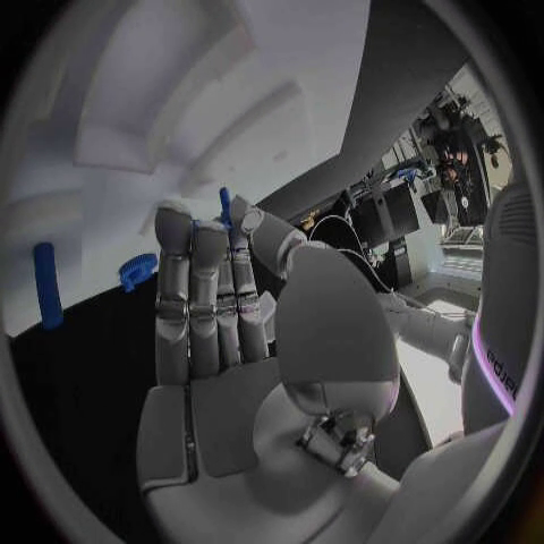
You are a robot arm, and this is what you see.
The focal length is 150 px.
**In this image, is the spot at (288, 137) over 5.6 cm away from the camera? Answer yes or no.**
yes

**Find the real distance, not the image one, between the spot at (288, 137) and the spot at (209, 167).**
Somewhere around 7.2 cm.

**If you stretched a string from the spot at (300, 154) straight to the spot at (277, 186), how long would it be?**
Just about 7.2 cm.

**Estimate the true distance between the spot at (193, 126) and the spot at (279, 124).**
Roughly 6.4 cm in a straight line.

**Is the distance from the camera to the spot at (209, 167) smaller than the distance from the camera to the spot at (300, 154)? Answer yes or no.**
yes

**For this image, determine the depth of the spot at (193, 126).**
6.4 cm.

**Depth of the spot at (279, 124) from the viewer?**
That's 9.5 cm.

